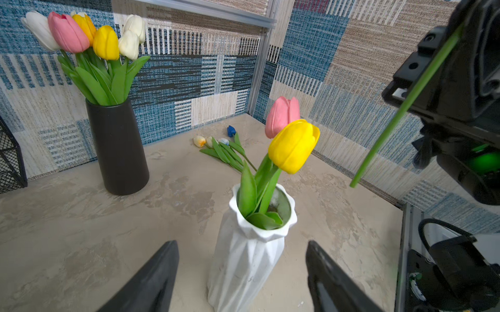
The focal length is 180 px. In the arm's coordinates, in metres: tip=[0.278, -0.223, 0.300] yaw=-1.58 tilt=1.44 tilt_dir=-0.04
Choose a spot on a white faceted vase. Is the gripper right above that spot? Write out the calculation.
White faceted vase: at (249, 247)
Going straight down, the gripper lands: below the picture
Error right in the picture ~ 0.024 m
Error up in the picture ~ 0.044 m
Picture right, in the arm's axes = (cos(yaw), sin(yaw)) = (cos(-1.58), sin(-1.58)) = (-0.009, -1.000)
Picture up, in the arm's axes = (-sin(yaw), cos(yaw)) = (1.000, -0.009)
Move = error right * picture right + error up * picture up = 0.024 * (-0.009, -1.000) + 0.044 * (1.000, -0.009) = (0.044, -0.024) m
Target = tip + move = (0.278, -0.223) + (0.044, -0.024) = (0.322, -0.247) m
Distance to move = sqrt(0.044**2 + (-0.024)**2) = 0.050 m
Lined up (within 0.02 m)? 0.050 >= 0.02, so no
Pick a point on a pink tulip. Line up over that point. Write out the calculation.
Pink tulip: at (285, 109)
Going straight down, the gripper lands: below the picture
Error right in the picture ~ 0.043 m
Error up in the picture ~ 0.117 m
Picture right, in the arm's axes = (cos(yaw), sin(yaw)) = (cos(-1.58), sin(-1.58)) = (-0.009, -1.000)
Picture up, in the arm's axes = (-sin(yaw), cos(yaw)) = (1.000, -0.009)
Move = error right * picture right + error up * picture up = 0.043 * (-0.009, -1.000) + 0.117 * (1.000, -0.009) = (0.117, -0.044) m
Target = tip + move = (0.278, -0.223) + (0.117, -0.044) = (0.395, -0.267) m
Distance to move = sqrt(0.117**2 + (-0.044)**2) = 0.125 m
Lined up to begin with (within 0.02 m)? 0.125 >= 0.02, so no
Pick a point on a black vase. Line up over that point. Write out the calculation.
Black vase: at (113, 122)
Going straight down, the gripper lands: below the picture
Error right in the picture ~ -0.220 m
Error up in the picture ~ 0.254 m
Picture right, in the arm's axes = (cos(yaw), sin(yaw)) = (cos(-1.58), sin(-1.58)) = (-0.009, -1.000)
Picture up, in the arm's axes = (-sin(yaw), cos(yaw)) = (1.000, -0.009)
Move = error right * picture right + error up * picture up = -0.220 * (-0.009, -1.000) + 0.254 * (1.000, -0.009) = (0.256, 0.218) m
Target = tip + move = (0.278, -0.223) + (0.256, 0.218) = (0.534, -0.005) m
Distance to move = sqrt(0.256**2 + 0.218**2) = 0.336 m
Lined up to begin with (within 0.02 m)? 0.336 >= 0.02, so no
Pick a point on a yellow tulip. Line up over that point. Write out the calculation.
Yellow tulip: at (292, 145)
Going straight down, the gripper lands: below the picture
Error right in the picture ~ 0.038 m
Error up in the picture ~ 0.066 m
Picture right, in the arm's axes = (cos(yaw), sin(yaw)) = (cos(-1.58), sin(-1.58)) = (-0.009, -1.000)
Picture up, in the arm's axes = (-sin(yaw), cos(yaw)) = (1.000, -0.009)
Move = error right * picture right + error up * picture up = 0.038 * (-0.009, -1.000) + 0.066 * (1.000, -0.009) = (0.066, -0.039) m
Target = tip + move = (0.278, -0.223) + (0.066, -0.039) = (0.344, -0.262) m
Distance to move = sqrt(0.066**2 + (-0.039)**2) = 0.077 m
Lined up to begin with (within 0.02 m)? 0.077 >= 0.02, so no
